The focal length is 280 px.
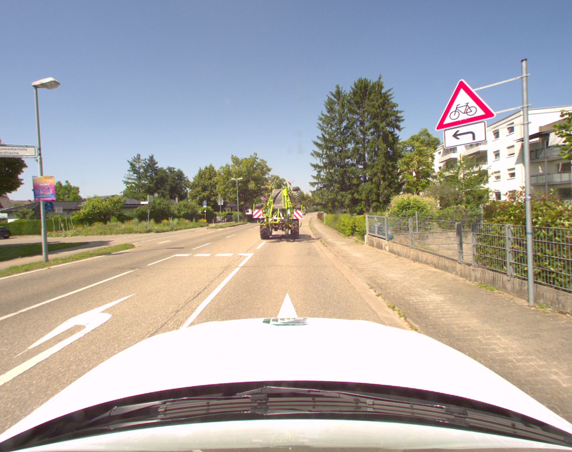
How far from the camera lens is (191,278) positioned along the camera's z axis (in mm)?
6636

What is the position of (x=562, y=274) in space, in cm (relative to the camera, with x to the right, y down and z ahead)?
(376, 64, 385)

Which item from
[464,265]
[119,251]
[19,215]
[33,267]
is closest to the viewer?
[464,265]

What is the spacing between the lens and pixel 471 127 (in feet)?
14.6

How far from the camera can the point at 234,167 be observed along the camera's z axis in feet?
144

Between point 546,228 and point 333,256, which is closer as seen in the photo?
point 546,228

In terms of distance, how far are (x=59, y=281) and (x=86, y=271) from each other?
117cm

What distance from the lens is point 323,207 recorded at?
122ft

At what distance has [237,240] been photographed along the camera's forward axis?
16.5m

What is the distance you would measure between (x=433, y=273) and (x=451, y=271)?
355 mm

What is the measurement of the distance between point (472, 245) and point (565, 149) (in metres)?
2.11

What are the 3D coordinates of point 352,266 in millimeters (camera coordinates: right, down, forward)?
(1859, 1108, 7877)

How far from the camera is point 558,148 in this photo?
3930mm

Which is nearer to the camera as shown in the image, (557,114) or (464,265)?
(557,114)

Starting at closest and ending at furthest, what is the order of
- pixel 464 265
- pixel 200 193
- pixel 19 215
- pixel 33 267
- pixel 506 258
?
pixel 506 258 → pixel 464 265 → pixel 33 267 → pixel 19 215 → pixel 200 193

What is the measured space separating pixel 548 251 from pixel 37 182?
44.4 ft

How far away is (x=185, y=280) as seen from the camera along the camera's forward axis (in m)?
6.63

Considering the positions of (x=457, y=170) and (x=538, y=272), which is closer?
(x=538, y=272)

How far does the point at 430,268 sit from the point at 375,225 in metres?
4.15

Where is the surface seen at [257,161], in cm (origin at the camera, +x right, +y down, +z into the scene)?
(-468, -1036, 4427)

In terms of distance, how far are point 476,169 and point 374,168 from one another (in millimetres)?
17974

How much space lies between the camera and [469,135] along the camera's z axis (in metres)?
4.49

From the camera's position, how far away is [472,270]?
18.3 ft
